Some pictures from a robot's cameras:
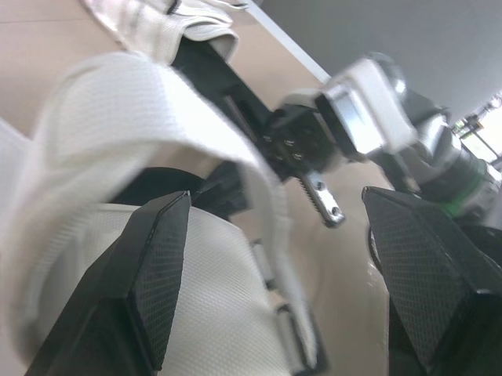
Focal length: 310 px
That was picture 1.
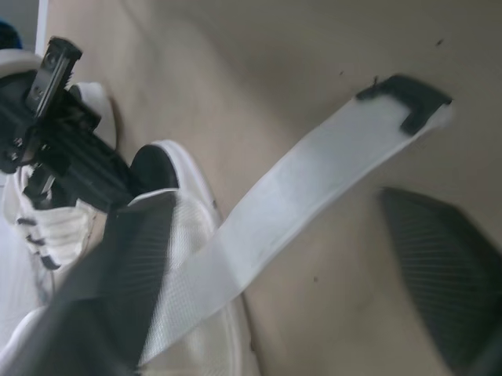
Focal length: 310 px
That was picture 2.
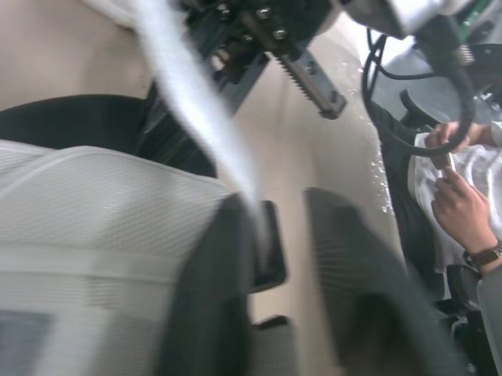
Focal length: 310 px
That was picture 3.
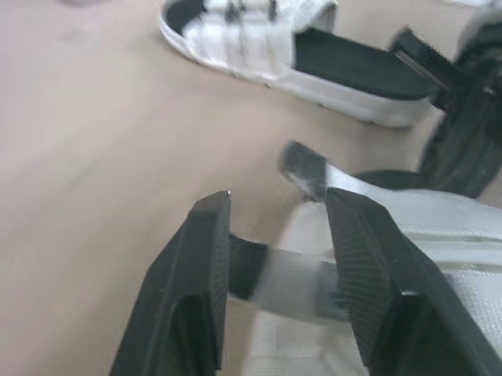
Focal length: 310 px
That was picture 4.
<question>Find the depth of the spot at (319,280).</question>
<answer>89 millimeters</answer>
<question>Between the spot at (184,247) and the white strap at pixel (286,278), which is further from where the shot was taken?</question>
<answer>the white strap at pixel (286,278)</answer>
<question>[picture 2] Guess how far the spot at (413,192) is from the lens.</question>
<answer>92 millimeters</answer>
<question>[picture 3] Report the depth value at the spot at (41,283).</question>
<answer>81 millimeters</answer>
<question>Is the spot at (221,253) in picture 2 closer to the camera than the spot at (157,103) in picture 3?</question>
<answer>no</answer>
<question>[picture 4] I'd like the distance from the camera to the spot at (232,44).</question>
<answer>249 millimeters</answer>
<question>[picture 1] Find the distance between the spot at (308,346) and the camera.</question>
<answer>123 millimeters</answer>
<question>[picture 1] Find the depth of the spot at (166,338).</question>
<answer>73 millimeters</answer>
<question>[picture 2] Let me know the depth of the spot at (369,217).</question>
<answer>102 millimeters</answer>
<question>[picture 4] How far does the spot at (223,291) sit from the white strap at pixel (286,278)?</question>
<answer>27 millimeters</answer>
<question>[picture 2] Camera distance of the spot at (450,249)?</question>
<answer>69 millimeters</answer>
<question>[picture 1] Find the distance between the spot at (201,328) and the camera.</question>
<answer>102 millimeters</answer>
